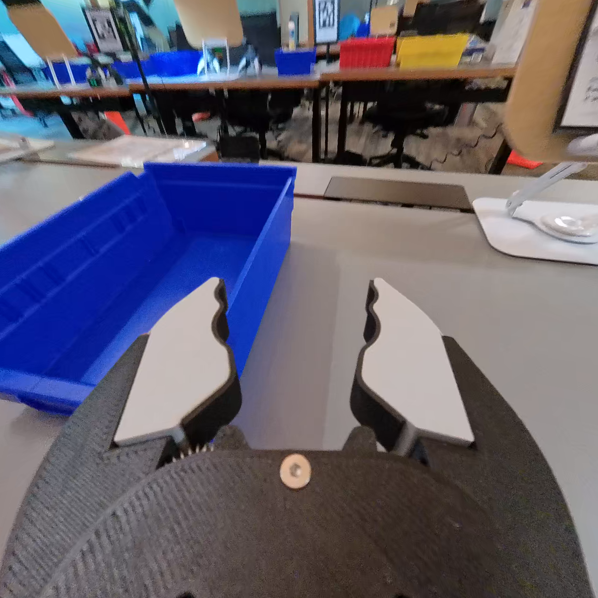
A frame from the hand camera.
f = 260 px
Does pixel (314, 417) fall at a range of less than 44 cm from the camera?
yes
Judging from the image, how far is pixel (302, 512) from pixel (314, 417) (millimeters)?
approx. 175 mm
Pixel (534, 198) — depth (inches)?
approx. 17.5 in
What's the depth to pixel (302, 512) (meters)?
approx. 0.045 m
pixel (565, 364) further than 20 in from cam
no
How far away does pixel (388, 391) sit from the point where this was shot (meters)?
approx. 0.070 m
